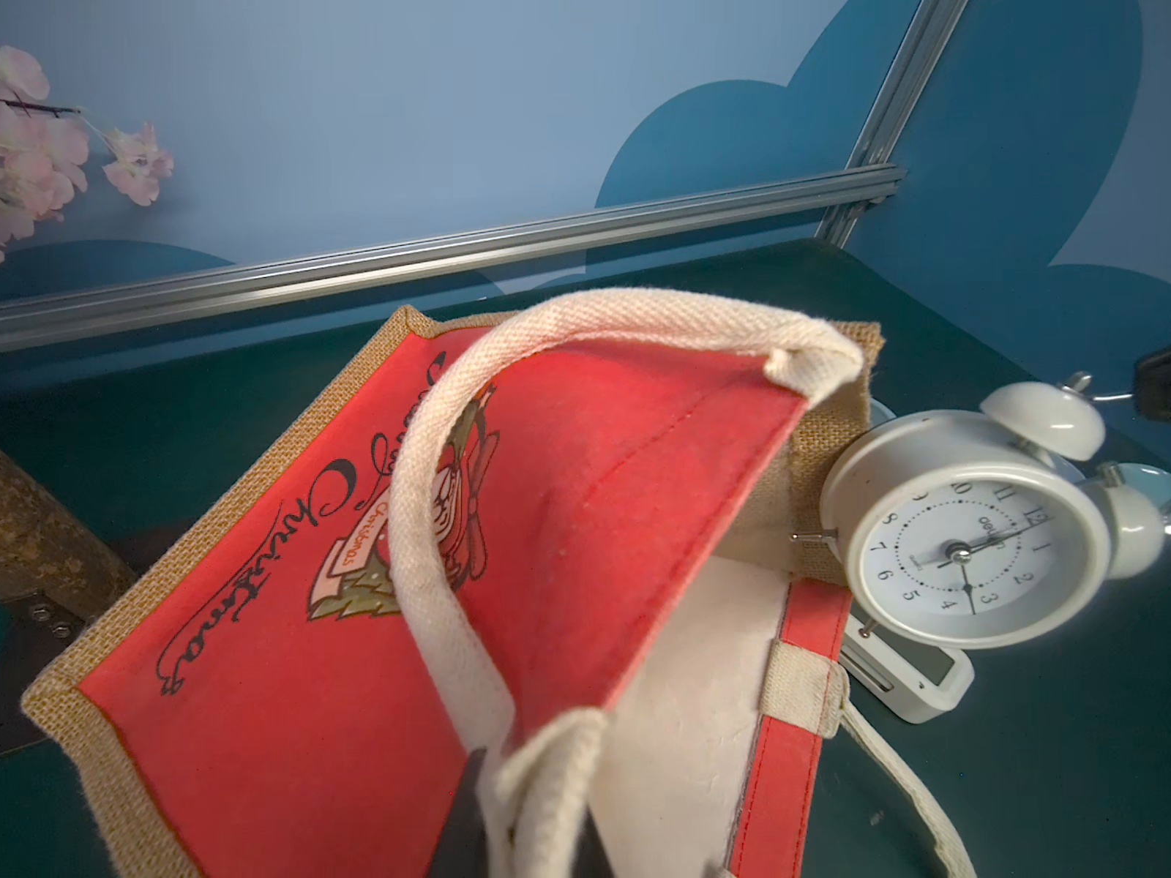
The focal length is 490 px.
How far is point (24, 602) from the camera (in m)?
0.27
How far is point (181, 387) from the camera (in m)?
0.49
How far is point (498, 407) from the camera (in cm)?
14.1
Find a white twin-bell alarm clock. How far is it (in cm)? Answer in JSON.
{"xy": [974, 543], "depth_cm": 17.9}
